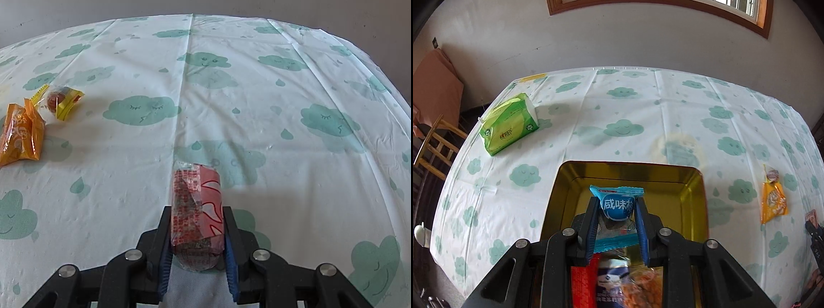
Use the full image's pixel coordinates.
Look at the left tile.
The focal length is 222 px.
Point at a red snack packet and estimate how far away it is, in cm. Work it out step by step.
Position in the image: (198, 204)
Edge pixels: (171, 217), (223, 217)
Span in pixels = 223 - 171 = 52 px
True span ~ 2.4 cm
Distance = focal length * true span / span in pixels = 222 * 2.4 / 52 = 10.2 cm
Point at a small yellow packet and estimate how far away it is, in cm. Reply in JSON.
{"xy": [62, 100], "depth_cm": 18.5}
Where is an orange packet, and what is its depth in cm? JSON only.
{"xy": [20, 138], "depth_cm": 14.2}
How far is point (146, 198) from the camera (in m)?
0.138
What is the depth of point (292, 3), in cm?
84.0
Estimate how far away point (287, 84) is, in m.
0.231
